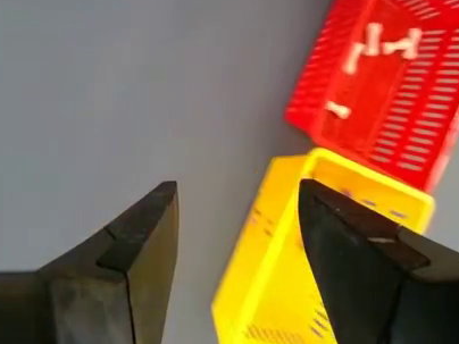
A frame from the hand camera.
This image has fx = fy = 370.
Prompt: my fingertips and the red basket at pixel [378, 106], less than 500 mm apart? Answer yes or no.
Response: yes

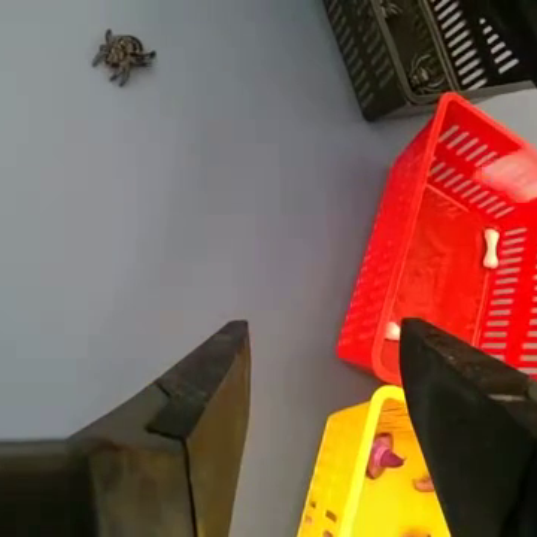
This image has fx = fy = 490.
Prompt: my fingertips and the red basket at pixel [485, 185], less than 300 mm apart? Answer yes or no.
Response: yes

